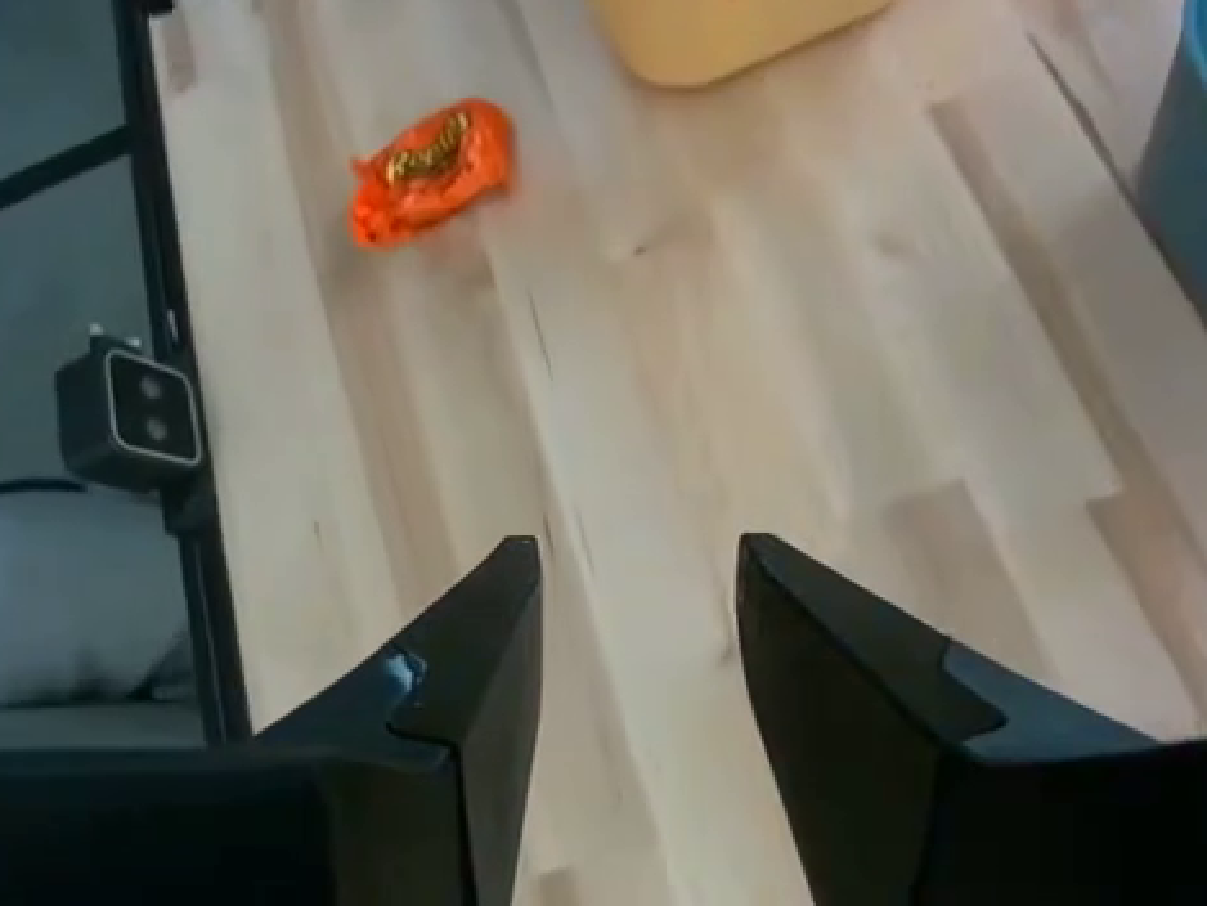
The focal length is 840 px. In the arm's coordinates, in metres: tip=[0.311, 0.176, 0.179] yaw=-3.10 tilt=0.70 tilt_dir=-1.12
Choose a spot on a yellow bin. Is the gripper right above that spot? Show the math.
Yellow bin: at (696, 29)
Where the gripper would land: (794, 638)
Error right in the picture ≈ -0.015 m
Error up in the picture ≈ 0.208 m
Picture right, in the arm's axes = (cos(yaw), sin(yaw)) = (cos(-3.10), sin(-3.10)) = (-0.999, -0.042)
Picture up, in the arm's axes = (-sin(yaw), cos(yaw)) = (0.042, -0.999)
Move = error right × picture right + error up × picture up = -0.015 × (-0.999, -0.042) + 0.208 × (0.042, -0.999) = (0.024, -0.207) m
New position = tip + move = (0.311, 0.176) + (0.024, -0.207) = (0.335, -0.031) m
Length of the move = √(0.024² + (-0.207)²) = 0.208 m
Lined up (within 0.02 m)? 0.208 ≥ 0.02, so no
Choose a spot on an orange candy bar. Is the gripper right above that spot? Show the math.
Orange candy bar: at (443, 163)
Where the gripper would land: (794, 638)
Error right in the picture ≈ -0.123 m
Error up in the picture ≈ 0.189 m
Picture right, in the arm's axes = (cos(yaw), sin(yaw)) = (cos(-3.10), sin(-3.10)) = (-0.999, -0.042)
Picture up, in the arm's axes = (-sin(yaw), cos(yaw)) = (0.042, -0.999)
Move = error right × picture right + error up × picture up = -0.123 × (-0.999, -0.042) + 0.189 × (0.042, -0.999) = (0.131, -0.184) m
New position = tip + move = (0.311, 0.176) + (0.131, -0.184) = (0.442, -0.008) m
Length of the move = √(0.131² + (-0.184)²) = 0.226 m
Lined up (within 0.02 m)? 0.226 ≥ 0.02, so no
